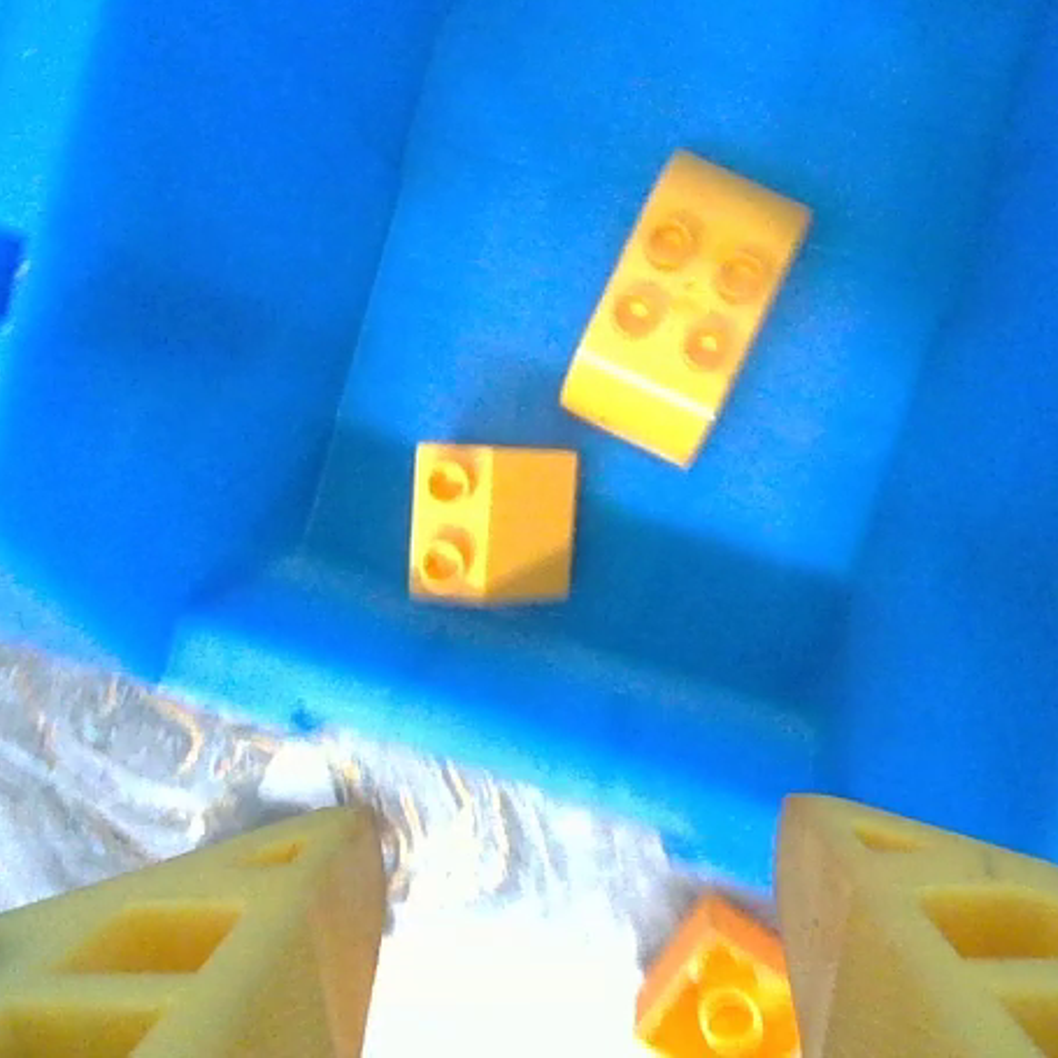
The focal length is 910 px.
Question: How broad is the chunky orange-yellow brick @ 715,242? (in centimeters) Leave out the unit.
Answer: 3.2

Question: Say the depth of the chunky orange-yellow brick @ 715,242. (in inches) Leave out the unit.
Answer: 7.3

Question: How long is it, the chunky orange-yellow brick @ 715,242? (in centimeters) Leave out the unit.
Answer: 5.9

